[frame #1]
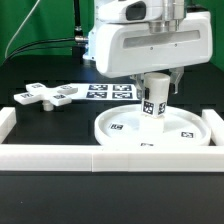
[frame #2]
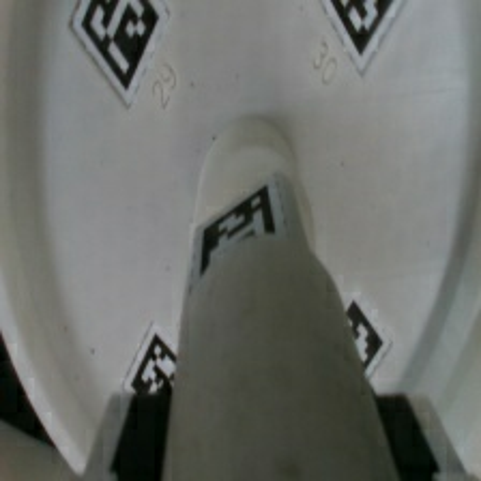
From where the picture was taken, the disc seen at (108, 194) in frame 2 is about 13.7 centimeters away.
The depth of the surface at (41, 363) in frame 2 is 14.3 centimeters.
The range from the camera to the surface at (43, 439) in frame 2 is 15.8 centimeters.
